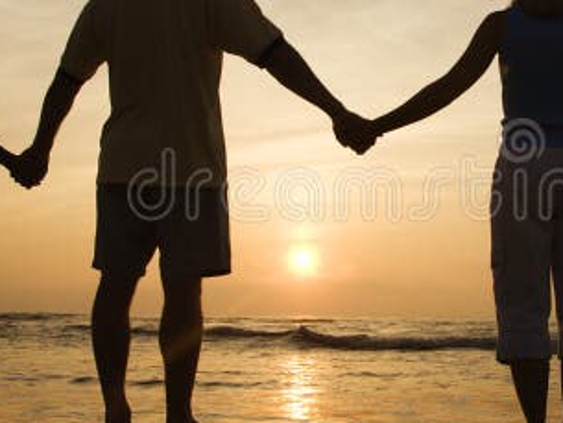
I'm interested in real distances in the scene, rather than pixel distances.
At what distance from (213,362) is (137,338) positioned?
709 cm

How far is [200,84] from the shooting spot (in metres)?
4.79

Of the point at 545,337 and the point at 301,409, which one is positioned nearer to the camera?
the point at 545,337

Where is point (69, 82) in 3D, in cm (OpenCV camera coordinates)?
(-106, -66, 519)

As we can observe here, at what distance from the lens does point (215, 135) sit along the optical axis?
4.81 metres

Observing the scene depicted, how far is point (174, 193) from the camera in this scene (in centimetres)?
476

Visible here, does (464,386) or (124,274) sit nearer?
(124,274)

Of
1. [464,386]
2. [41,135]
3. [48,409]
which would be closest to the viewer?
[41,135]

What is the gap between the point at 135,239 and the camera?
4893 mm

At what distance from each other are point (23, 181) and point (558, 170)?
2.94m

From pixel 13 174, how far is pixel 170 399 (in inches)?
65.2

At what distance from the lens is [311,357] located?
14579 millimetres

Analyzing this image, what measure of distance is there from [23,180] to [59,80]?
2.41 feet

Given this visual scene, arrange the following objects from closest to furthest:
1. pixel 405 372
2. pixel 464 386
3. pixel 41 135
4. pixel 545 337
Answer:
pixel 545 337
pixel 41 135
pixel 464 386
pixel 405 372

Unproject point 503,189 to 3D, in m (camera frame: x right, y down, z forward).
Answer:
(1.02, -0.10, 4.50)

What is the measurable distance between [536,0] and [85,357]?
8.40m

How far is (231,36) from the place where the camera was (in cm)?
482

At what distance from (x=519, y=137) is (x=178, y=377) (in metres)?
1.96

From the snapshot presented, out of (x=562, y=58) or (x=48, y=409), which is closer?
(x=562, y=58)

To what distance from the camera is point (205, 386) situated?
8384 millimetres

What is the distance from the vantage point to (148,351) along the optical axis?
1415 centimetres

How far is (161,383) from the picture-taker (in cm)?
846

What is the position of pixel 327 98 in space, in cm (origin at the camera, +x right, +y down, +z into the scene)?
(24, -58, 513)
